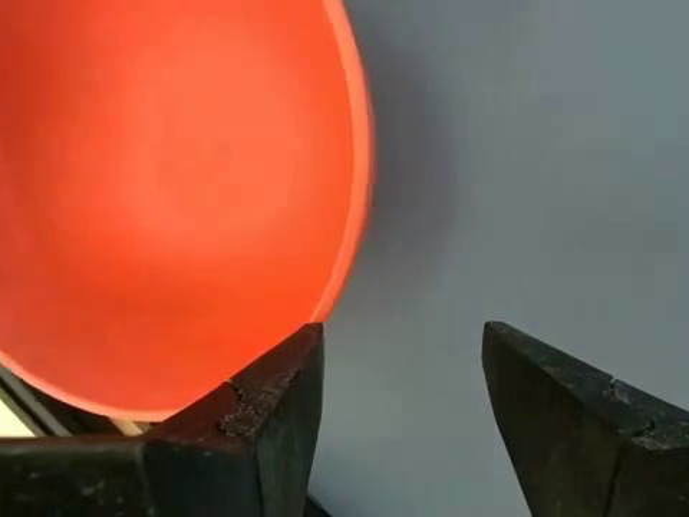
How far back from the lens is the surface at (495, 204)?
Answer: 16.2 cm.
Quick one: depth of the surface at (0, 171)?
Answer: 16.3 cm.
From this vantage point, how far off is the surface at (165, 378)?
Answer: 14.4 cm.
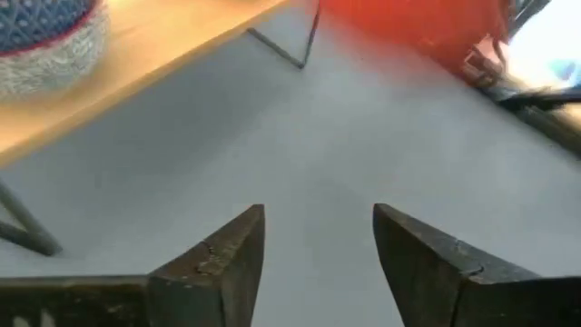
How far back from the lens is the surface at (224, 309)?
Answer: 6.1 cm.
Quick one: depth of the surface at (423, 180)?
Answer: 44.3 cm.
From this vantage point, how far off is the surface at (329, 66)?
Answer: 53.1 cm.
